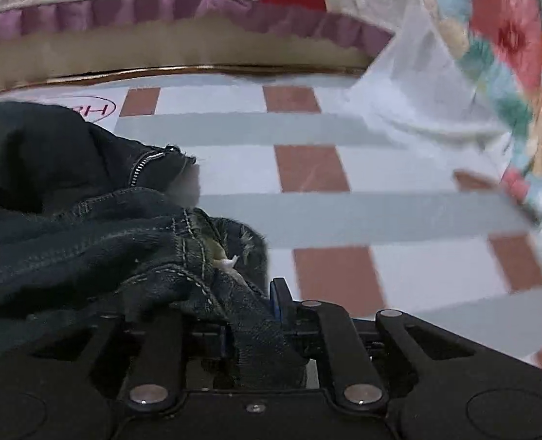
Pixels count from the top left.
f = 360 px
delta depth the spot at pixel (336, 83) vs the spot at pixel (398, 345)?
By about 39.4cm.

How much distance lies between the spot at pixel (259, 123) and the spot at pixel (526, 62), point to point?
Best guess: 34.5cm.

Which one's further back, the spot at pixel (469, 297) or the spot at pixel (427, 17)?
It would be the spot at pixel (427, 17).

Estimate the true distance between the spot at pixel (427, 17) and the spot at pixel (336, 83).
The distance is about 15.8cm.

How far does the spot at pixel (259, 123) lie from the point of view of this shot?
Looks like 39.6cm.

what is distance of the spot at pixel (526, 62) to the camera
It's 33.3cm away.

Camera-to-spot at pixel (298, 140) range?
That's 38.5cm.

